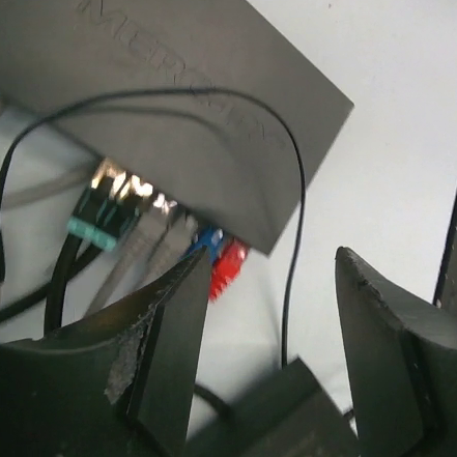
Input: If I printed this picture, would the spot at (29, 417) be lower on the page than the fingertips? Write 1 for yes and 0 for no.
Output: 1
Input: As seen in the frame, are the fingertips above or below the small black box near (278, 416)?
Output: above
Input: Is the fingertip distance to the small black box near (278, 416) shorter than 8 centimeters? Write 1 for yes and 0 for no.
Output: 0
